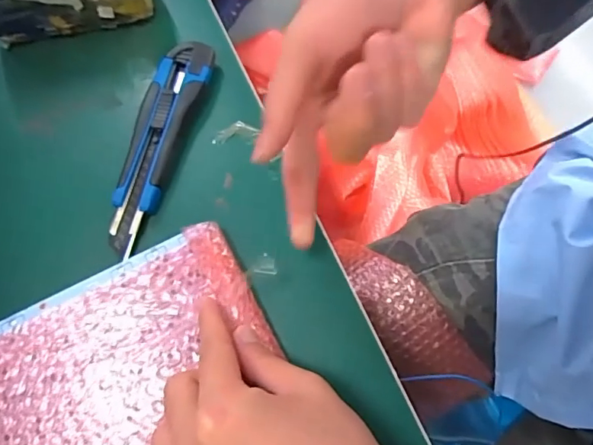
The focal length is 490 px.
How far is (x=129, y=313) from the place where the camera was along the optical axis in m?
0.307

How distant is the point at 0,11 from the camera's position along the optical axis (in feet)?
1.244

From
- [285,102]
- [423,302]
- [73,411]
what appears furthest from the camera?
[423,302]

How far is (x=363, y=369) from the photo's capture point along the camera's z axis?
314mm

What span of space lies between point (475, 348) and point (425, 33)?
0.305 m

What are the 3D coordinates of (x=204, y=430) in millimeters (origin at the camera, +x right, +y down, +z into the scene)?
(-40, 92, 214)

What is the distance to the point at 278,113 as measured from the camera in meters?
0.245

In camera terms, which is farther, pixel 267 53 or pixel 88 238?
pixel 267 53

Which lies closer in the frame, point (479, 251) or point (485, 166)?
point (479, 251)

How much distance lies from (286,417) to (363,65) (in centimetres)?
16.7

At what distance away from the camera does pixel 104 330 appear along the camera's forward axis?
30.1 cm

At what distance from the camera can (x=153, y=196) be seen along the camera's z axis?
34.8cm

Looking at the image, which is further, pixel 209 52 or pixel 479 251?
pixel 479 251

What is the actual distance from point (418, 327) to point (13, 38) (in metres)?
0.424

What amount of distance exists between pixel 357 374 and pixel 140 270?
15.5 cm

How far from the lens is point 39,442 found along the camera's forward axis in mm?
277

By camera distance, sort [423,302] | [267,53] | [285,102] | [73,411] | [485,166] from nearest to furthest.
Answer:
1. [285,102]
2. [73,411]
3. [423,302]
4. [485,166]
5. [267,53]

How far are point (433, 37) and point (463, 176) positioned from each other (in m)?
0.860

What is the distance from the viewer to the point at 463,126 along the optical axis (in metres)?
1.073

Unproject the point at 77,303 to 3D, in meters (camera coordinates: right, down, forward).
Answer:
(-0.138, 0.051, 0.306)

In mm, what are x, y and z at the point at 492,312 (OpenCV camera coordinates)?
(172, 78, 426)

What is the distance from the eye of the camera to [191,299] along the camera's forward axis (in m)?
0.310

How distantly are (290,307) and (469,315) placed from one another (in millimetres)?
194
